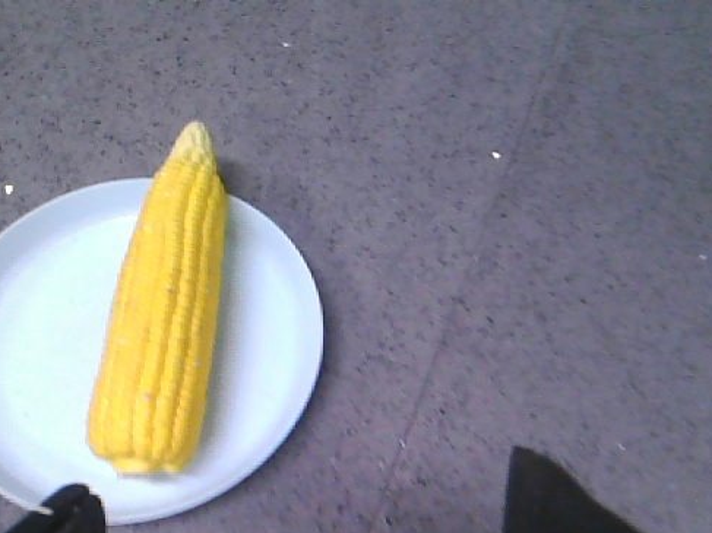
* **the corn near (151, 386) width across (inches):** 1.8
* **camera-to-plate near (25, 317) distance (inches):** 14.6
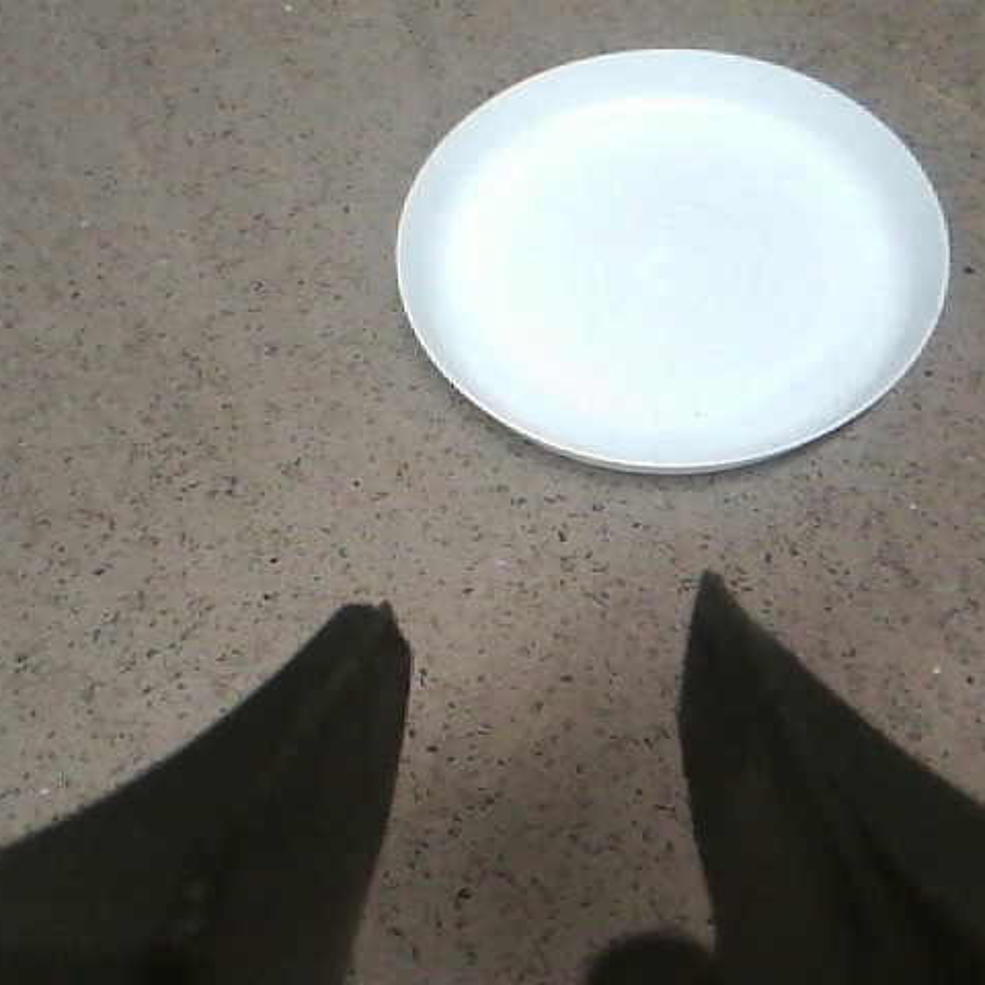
* **the plate near (674, 257) width across (inches):** 7.2
* **camera-to-plate near (674, 257) distance (inches):** 14.0
